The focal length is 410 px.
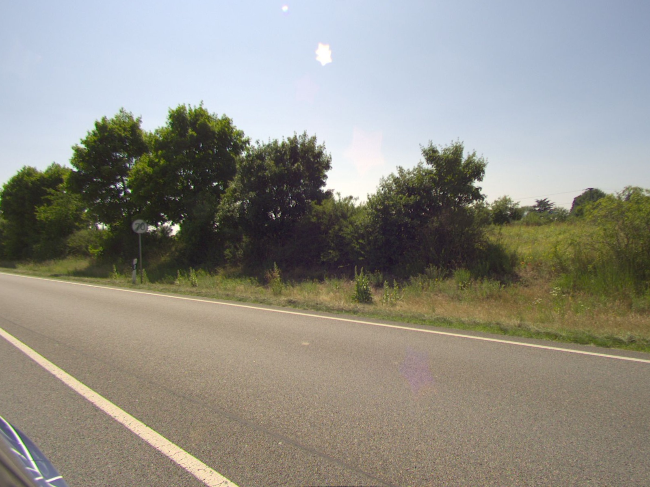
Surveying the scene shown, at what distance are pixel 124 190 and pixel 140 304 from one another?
736 inches

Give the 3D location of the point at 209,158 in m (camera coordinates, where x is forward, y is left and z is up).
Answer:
(24.33, 6.84, 4.89)

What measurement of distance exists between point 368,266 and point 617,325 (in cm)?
870

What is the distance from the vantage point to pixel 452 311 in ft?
29.5

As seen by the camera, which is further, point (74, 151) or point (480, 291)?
point (74, 151)

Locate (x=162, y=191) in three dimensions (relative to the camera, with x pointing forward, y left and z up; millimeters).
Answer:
(23682, 9290, 2883)

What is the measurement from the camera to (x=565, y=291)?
962 cm

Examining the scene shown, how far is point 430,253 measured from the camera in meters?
13.3

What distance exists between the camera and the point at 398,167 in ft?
51.1

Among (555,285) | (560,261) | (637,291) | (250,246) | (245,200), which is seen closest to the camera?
(637,291)

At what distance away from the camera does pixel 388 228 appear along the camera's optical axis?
14.1 metres

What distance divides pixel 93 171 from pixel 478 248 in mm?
25517

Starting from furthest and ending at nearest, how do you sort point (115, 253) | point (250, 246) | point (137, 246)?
point (115, 253) → point (137, 246) → point (250, 246)

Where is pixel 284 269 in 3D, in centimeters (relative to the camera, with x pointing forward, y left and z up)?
(1746, 170, -110)

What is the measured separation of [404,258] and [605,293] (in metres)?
6.29

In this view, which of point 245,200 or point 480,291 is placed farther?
point 245,200

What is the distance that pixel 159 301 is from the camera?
39.5ft

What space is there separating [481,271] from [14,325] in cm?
1159

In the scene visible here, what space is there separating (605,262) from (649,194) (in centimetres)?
188

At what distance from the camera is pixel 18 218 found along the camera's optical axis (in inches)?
1716

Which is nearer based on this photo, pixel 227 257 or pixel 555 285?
pixel 555 285

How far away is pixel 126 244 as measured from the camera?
28155 mm

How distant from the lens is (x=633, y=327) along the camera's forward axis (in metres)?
6.90
